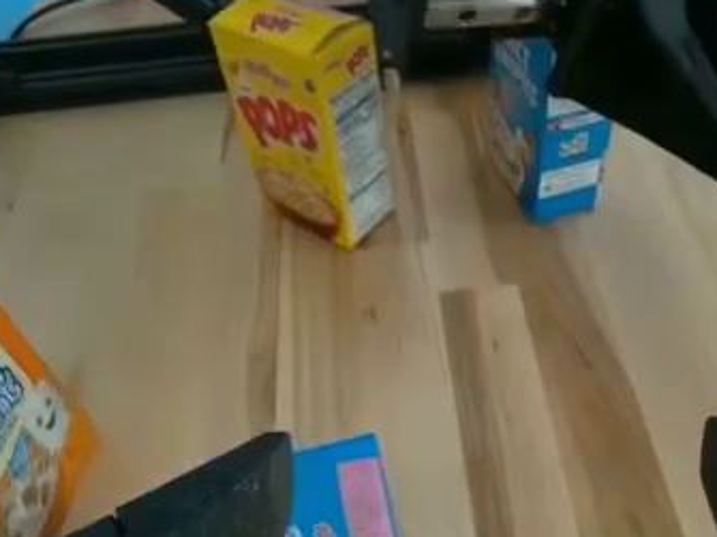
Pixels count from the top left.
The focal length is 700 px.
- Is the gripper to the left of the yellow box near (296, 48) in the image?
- No
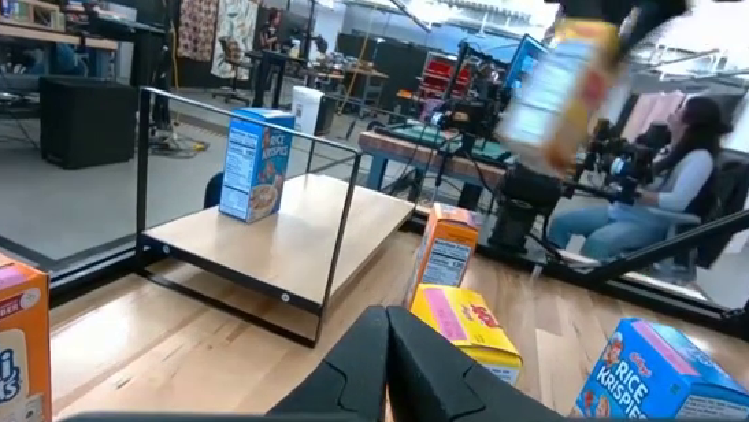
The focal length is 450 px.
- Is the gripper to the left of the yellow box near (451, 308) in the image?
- Yes
